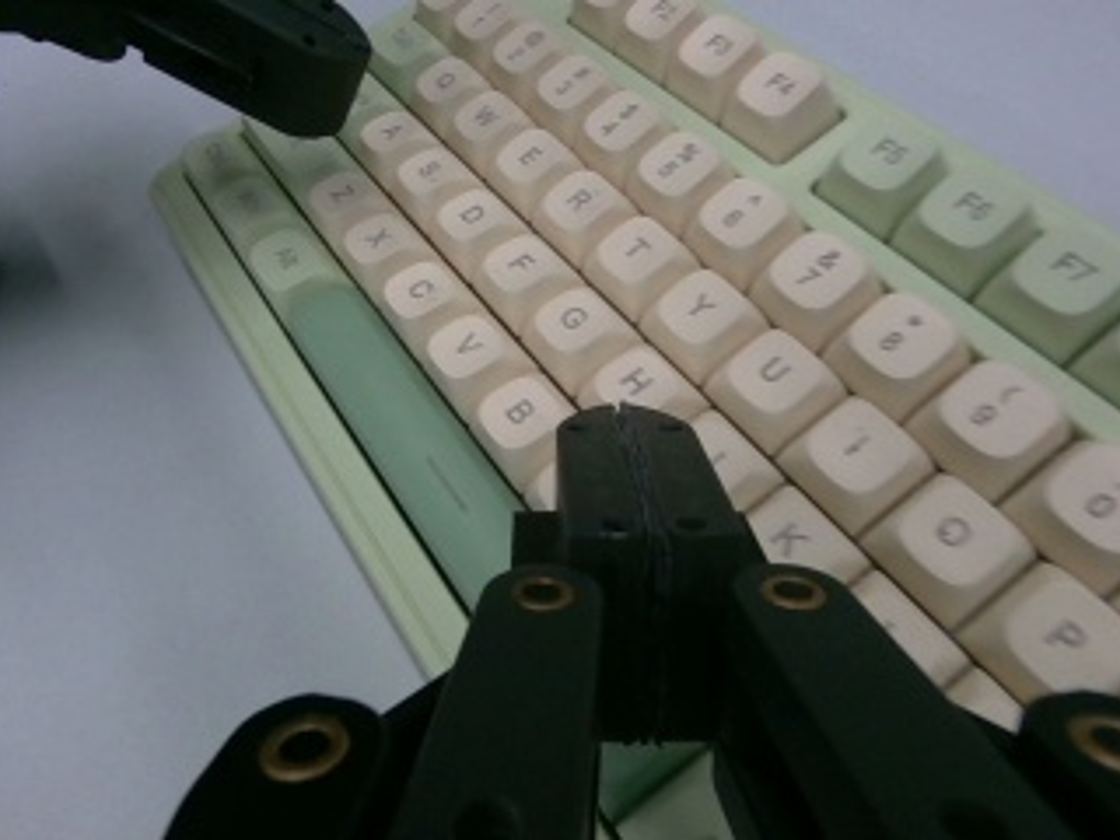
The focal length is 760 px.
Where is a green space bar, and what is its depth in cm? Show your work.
Pixel: (456, 498)
Edges: (371, 461), (449, 408)
Span in the image = √((449 - 371)² + (461 - 408)²) = 94 px
Physical span ≈ 1.8 cm
Depth = focal length · physical span / span in the image = 760 · 1.8 / 94 = 14.6 cm
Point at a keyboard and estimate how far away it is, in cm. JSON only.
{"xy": [617, 211], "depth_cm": 15.6}
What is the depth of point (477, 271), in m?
0.158
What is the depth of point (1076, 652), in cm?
10.2
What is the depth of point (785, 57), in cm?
15.8
